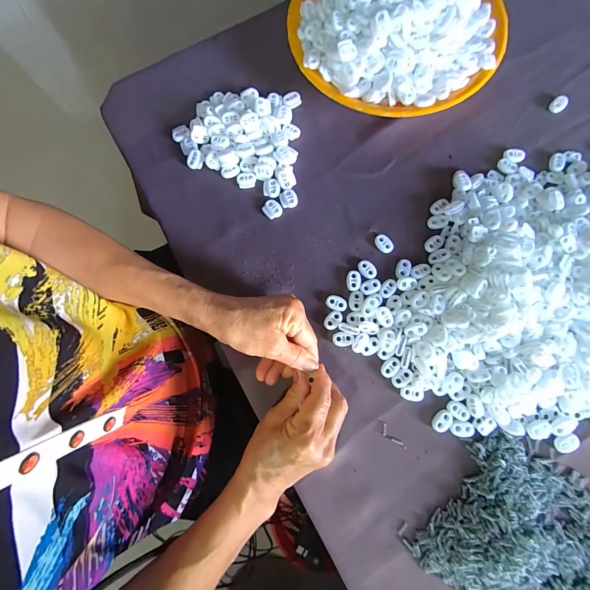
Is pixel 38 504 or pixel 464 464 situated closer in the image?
pixel 38 504

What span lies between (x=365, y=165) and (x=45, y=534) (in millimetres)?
419

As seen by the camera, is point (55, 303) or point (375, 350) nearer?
point (55, 303)

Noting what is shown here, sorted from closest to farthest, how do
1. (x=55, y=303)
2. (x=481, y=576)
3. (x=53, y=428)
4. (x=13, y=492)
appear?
(x=13, y=492), (x=53, y=428), (x=55, y=303), (x=481, y=576)

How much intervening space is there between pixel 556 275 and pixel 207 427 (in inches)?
16.25

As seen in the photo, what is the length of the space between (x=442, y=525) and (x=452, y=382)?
0.133 m

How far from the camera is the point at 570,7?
0.398 m

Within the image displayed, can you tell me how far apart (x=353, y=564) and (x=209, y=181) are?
16.74 inches

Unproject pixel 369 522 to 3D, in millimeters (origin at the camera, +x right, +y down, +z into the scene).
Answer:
(72, 218, 287)

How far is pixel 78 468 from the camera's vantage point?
0.207 metres

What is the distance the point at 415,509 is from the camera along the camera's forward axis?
0.290m

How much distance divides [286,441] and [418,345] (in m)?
0.160

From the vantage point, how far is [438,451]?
0.980 ft

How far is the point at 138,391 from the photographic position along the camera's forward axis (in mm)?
262

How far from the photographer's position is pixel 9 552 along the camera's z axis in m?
0.161

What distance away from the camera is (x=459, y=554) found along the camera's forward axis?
273 millimetres

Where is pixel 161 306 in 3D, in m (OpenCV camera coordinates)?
(-0.117, 0.011, 0.264)

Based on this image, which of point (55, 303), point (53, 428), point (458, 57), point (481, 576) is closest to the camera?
point (53, 428)

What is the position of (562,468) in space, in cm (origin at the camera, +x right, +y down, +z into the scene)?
(26.1, 16.9, 29.2)

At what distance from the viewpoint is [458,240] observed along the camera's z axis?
0.329m

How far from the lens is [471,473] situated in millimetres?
292

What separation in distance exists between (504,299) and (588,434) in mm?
160

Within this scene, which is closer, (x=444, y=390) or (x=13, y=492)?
(x=13, y=492)
